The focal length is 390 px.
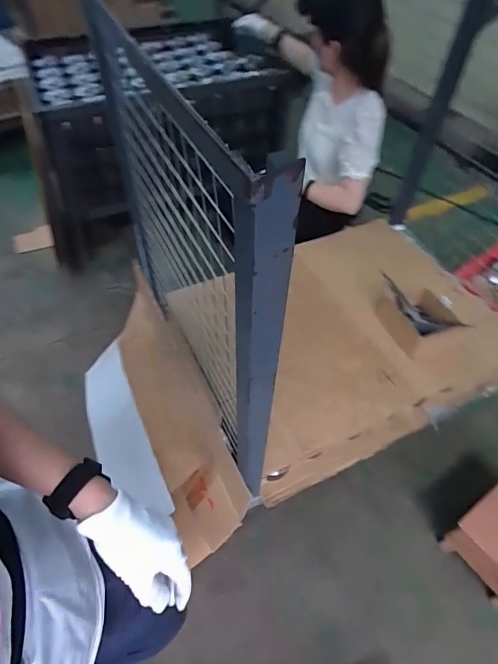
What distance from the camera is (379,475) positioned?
4.542ft

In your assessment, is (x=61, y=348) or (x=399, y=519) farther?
(x=61, y=348)

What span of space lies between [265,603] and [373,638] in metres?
0.320

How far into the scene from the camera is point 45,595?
33.8 centimetres

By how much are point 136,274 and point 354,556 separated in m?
1.232

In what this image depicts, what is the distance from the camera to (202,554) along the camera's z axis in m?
1.038

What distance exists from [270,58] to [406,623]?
6.822 ft

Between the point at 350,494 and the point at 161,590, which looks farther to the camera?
the point at 350,494

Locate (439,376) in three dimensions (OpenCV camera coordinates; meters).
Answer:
(0.541, 0.131, 1.137)

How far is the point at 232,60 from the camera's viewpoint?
1.892 meters

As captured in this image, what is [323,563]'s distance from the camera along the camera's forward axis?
1256 mm

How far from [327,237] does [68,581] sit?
1.322 m

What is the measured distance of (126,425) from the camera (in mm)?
1301

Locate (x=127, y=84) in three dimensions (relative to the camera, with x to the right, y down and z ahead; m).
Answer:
(-0.184, -0.368, 0.615)

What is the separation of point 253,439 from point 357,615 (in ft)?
2.760

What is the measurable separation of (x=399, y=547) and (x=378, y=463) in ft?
0.894

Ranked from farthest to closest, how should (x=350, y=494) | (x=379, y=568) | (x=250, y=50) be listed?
(x=250, y=50) → (x=350, y=494) → (x=379, y=568)

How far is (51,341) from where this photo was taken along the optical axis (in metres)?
1.556

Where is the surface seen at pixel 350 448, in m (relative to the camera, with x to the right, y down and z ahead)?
(0.275, 0.322, 1.066)

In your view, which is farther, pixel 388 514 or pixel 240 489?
pixel 388 514

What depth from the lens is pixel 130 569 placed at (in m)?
0.378

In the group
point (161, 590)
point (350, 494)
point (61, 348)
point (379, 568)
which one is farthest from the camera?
point (61, 348)

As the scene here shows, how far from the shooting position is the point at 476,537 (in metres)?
1.082
